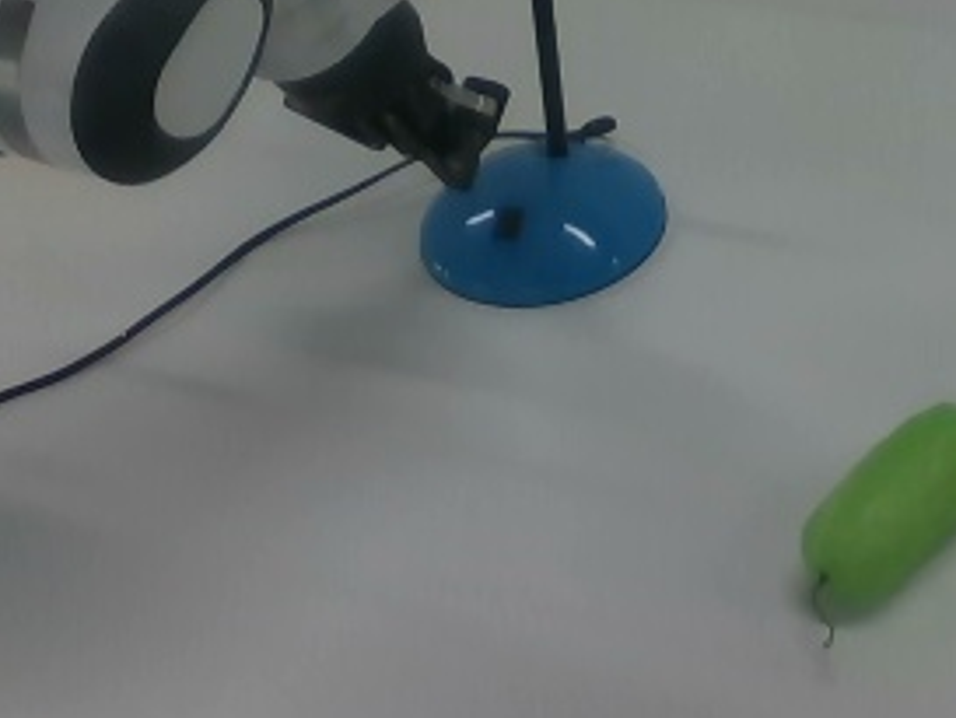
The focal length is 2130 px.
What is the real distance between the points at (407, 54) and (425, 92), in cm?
2.7
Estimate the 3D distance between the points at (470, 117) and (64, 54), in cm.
26.3
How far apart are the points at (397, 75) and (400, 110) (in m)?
0.041
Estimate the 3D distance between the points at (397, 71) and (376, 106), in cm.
2.0
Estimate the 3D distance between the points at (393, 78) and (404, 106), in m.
0.041
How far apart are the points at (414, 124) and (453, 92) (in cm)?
3.1
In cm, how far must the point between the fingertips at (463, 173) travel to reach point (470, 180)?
1.5
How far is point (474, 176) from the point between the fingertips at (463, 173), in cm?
2.0
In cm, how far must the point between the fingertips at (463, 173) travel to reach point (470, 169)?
2.4
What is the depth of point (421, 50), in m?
1.017
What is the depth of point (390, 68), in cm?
99.7
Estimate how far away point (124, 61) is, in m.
0.829
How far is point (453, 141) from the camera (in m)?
1.083
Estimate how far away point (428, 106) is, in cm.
103.3
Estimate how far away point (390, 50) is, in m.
0.994
